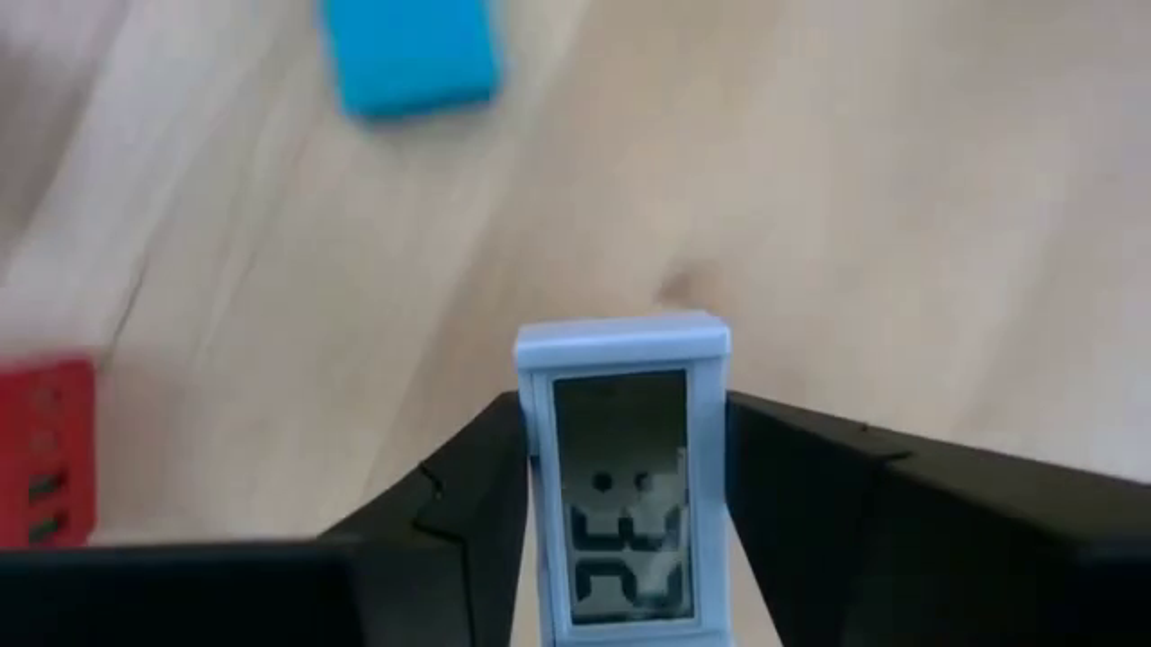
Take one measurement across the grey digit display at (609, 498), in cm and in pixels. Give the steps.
Physical size ~ 2.1 cm
Edge pixels: (562, 502), (687, 493)
Size in pixels = sqrt((687 - 562)**2 + (502 - 493)**2) = 125 px
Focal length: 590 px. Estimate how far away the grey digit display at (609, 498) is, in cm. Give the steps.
Depth = focal length * physical size / size in pixels = 590 * 2.1 / 125 = 9.9 cm
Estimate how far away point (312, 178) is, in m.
0.143
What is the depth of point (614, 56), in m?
0.149
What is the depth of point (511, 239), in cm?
14.9
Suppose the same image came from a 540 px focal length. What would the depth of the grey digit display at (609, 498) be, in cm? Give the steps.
Depth = focal length * physical size / size in pixels = 540 * 2.1 / 125 = 9.1 cm
